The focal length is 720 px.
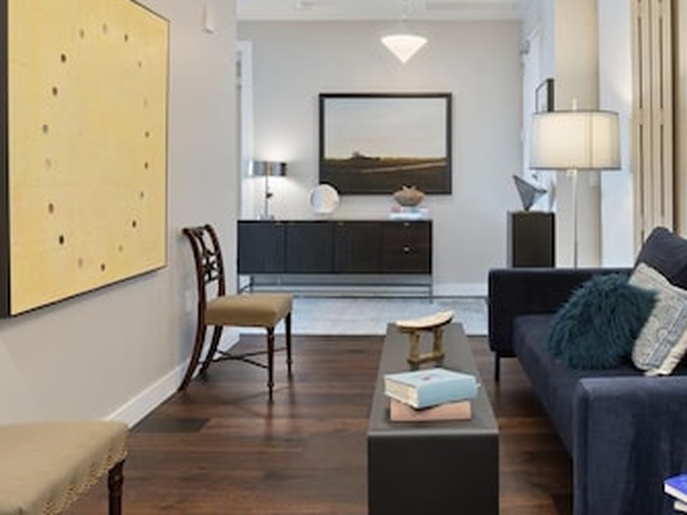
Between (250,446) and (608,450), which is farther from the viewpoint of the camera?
(250,446)

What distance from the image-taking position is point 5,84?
2.37 metres

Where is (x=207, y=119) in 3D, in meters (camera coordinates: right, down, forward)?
(-0.83, -0.86, 4.53)

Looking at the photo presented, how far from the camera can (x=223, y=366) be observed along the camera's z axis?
15.1ft

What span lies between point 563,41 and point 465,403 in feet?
12.3

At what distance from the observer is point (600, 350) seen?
2.57m

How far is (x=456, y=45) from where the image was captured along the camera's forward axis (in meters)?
7.28

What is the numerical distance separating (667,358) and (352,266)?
4798 mm

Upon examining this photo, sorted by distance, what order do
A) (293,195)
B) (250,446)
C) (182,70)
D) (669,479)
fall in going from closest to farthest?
(669,479) → (250,446) → (182,70) → (293,195)

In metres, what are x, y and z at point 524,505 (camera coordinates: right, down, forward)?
(0.63, 0.85, 2.48)

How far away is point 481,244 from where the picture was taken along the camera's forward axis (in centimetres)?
743

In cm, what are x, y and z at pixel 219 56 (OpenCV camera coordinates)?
(-80, -132, 476)

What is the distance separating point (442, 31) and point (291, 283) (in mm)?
3044

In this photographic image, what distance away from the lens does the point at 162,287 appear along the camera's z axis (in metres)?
3.85

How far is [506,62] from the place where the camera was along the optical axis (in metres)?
7.23

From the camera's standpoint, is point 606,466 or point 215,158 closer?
point 606,466

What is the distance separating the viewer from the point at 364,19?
7361mm

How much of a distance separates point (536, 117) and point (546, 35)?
1.96m

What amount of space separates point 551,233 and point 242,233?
325 cm

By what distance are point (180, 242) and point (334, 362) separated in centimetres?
123

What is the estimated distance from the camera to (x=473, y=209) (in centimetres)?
743

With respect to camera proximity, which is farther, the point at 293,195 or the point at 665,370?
the point at 293,195

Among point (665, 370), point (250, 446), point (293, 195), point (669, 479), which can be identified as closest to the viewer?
point (669, 479)
